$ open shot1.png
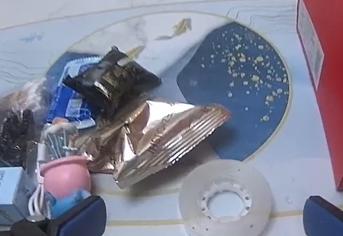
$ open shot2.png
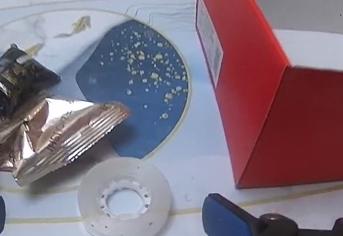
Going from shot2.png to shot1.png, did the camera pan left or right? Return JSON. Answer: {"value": "left"}
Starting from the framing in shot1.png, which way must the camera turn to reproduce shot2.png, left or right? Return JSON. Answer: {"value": "right"}
